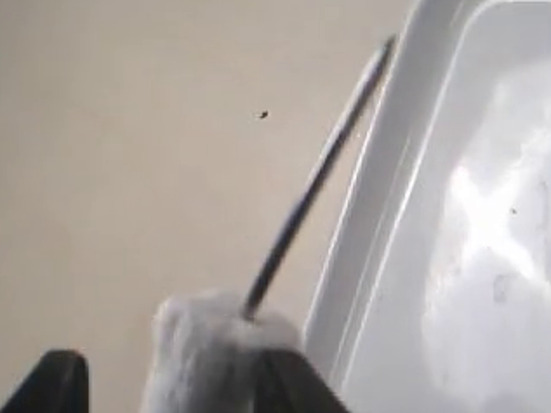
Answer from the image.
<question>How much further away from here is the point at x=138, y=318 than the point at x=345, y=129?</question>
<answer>by 8.9 centimetres</answer>
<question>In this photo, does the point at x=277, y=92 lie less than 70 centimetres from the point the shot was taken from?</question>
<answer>Yes.</answer>
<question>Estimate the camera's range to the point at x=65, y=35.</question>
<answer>It's about 59.2 centimetres away.</answer>
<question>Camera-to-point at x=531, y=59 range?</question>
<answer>25.8 centimetres, roughly.</answer>
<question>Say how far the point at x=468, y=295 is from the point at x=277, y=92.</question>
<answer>Somewhere around 14.0 centimetres.</answer>
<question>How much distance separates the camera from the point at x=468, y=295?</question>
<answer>25.5 centimetres or so.</answer>
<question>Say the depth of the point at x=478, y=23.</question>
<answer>Maybe 27.8 centimetres.</answer>
